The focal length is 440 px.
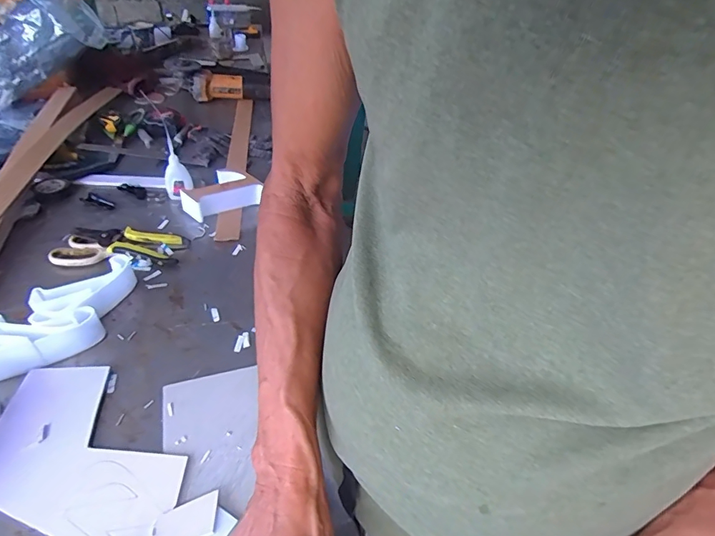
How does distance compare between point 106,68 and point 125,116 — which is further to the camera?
point 106,68

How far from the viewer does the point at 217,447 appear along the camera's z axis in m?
0.448

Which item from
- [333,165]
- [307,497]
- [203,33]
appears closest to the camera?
[307,497]

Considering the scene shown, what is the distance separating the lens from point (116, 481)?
41.5 centimetres

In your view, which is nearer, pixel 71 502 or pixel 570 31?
pixel 570 31

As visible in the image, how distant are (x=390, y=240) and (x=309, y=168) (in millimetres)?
102

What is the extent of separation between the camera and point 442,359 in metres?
0.253

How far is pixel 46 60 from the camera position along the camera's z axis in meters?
1.061

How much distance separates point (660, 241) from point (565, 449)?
0.124 m

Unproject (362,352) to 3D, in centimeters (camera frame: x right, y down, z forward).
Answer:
(0.3, 5.4, 28.0)

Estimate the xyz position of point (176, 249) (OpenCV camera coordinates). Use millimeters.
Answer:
(-285, -30, 698)

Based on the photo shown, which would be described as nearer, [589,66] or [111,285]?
[589,66]

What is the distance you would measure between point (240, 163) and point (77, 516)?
0.702 meters

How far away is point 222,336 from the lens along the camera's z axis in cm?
56.3

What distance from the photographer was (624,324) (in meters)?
0.183

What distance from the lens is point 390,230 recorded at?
296 mm

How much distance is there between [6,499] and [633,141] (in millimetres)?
540

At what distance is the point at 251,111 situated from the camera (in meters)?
1.179

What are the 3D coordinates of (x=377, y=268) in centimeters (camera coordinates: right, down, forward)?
(1.4, 0.0, 29.6)

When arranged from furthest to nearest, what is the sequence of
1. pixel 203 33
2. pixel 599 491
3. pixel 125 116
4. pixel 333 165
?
1. pixel 203 33
2. pixel 125 116
3. pixel 333 165
4. pixel 599 491

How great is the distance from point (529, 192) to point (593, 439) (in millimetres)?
136

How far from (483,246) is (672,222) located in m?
0.081

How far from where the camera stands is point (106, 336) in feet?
1.825
